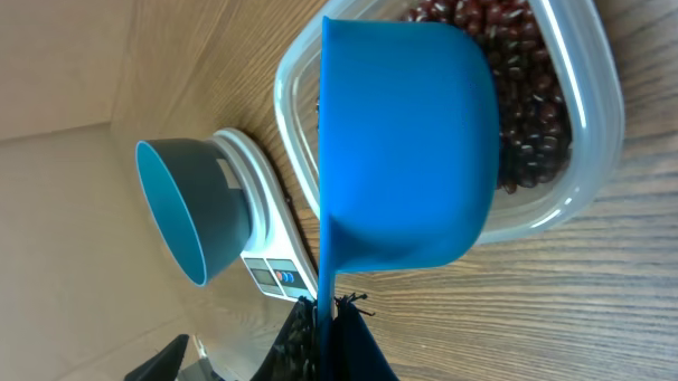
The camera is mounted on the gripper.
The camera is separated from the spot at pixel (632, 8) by 0.140 m.
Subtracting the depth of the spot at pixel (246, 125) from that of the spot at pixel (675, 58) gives -0.268 m.
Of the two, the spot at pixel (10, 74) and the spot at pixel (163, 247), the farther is the spot at pixel (163, 247).
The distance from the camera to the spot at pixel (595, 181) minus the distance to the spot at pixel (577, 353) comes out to -0.099 m.
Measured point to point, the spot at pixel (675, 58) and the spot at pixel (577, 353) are 0.158 m apart.
